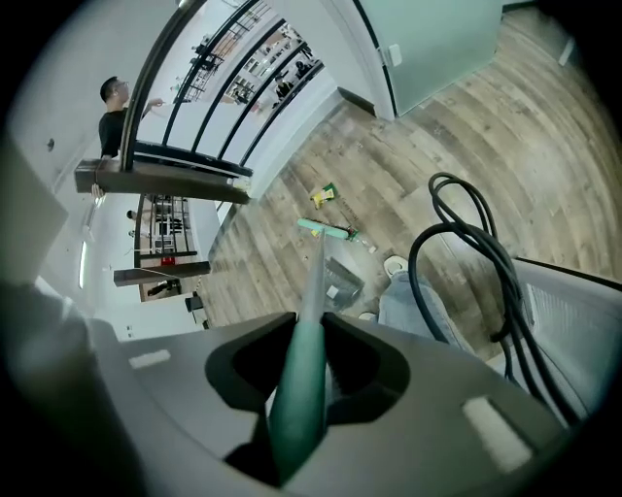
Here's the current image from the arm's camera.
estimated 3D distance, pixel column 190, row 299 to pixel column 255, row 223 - 257.5 cm
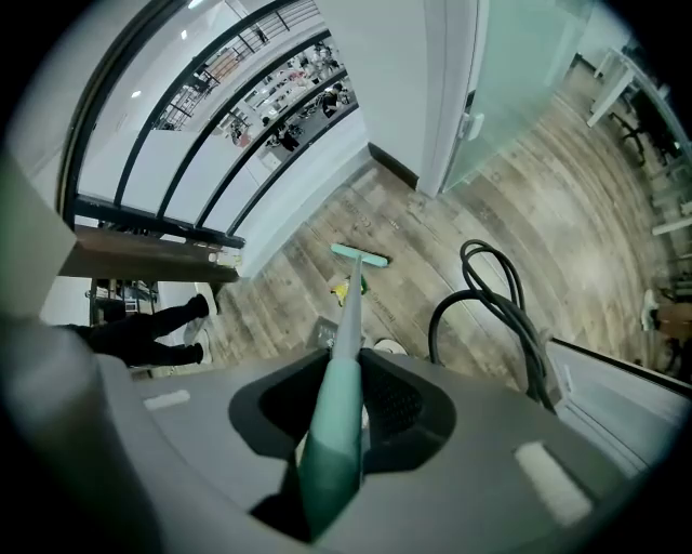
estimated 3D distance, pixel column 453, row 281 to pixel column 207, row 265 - 124.3 cm
